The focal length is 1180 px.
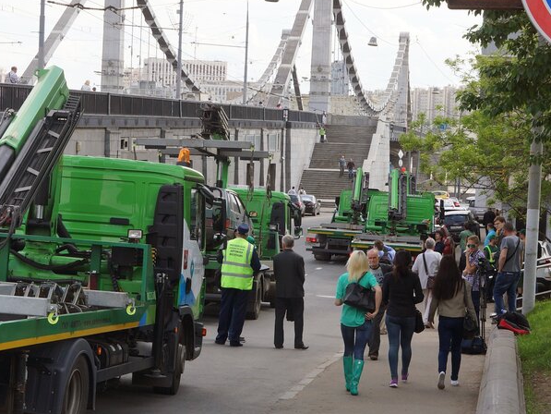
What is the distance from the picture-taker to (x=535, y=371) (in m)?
14.3

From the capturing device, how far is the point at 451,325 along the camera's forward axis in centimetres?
1390

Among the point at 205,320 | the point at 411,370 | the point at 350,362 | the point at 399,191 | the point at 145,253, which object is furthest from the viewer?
the point at 399,191

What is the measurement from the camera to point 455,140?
128 feet

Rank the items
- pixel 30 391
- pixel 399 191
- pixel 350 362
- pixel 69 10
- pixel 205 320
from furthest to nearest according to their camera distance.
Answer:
pixel 69 10, pixel 399 191, pixel 205 320, pixel 350 362, pixel 30 391

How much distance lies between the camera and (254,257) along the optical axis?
18.8 metres

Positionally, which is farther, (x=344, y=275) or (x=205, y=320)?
(x=205, y=320)

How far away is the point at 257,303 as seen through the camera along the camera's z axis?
22.4 m

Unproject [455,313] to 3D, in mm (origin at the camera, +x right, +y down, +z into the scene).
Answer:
(2072, 1229, 13770)

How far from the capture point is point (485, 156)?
35.9 m

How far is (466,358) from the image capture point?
1765 cm

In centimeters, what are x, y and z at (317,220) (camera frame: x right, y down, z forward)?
(234, 74, 6563)

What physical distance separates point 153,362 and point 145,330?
43 centimetres

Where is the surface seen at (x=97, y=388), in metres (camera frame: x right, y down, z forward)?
(-1.88, 1.91, 12.42)

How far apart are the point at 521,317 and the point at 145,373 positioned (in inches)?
253

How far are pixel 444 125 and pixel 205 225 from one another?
1212 inches

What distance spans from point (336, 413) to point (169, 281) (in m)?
2.17

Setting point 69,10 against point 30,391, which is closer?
point 30,391

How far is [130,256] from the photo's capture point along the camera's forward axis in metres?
11.4

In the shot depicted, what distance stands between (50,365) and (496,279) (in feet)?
46.9

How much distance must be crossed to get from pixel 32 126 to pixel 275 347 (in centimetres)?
825

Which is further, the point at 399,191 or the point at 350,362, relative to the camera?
the point at 399,191

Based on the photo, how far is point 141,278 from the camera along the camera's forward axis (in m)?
11.5
